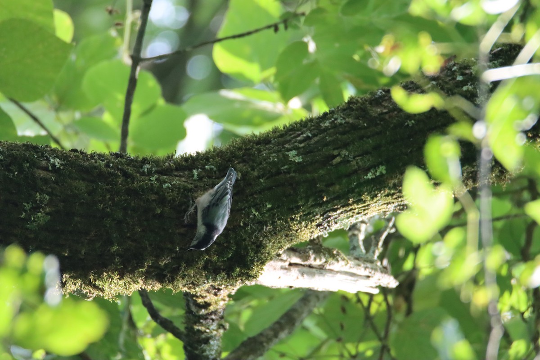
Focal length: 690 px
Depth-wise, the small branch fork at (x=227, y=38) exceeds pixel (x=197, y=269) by 26.6cm.
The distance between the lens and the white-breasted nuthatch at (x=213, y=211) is 87.3cm.
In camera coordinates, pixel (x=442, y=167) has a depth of 71.3cm.
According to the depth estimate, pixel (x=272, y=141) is 101.2cm from the camera.
